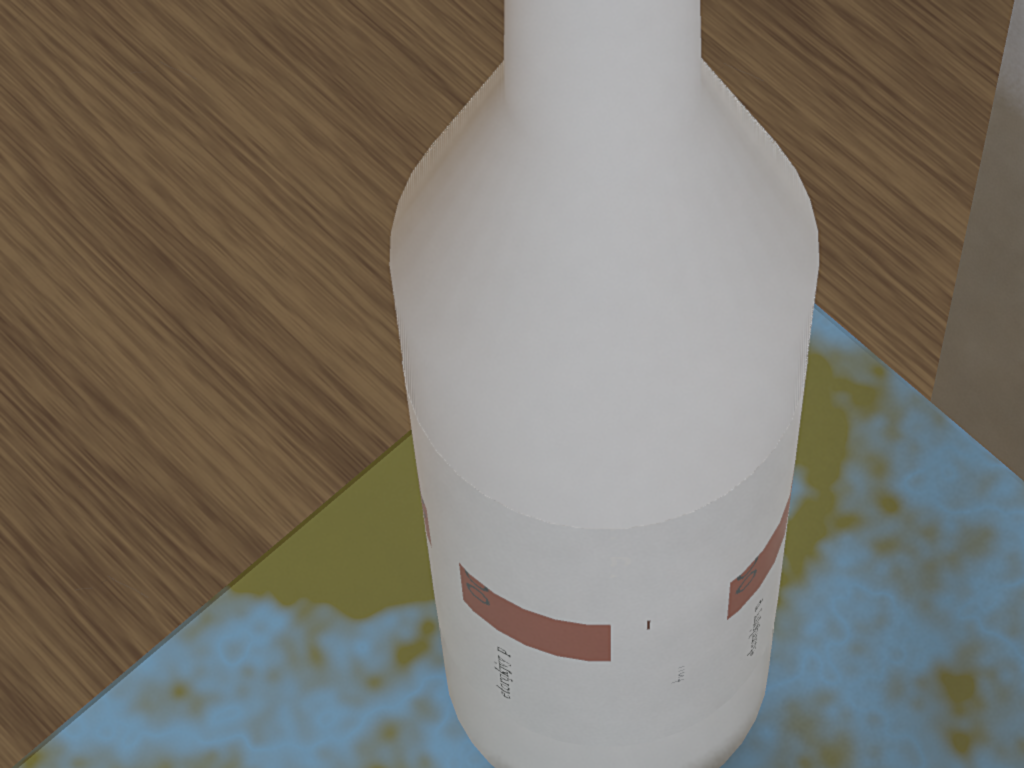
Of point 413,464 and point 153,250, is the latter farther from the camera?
yes
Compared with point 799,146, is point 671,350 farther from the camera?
no
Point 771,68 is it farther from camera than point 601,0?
yes
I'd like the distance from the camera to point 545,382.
Approximately 19 inches.
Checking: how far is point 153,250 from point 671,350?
~48 inches
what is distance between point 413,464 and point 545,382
About 8 inches, straight-line.
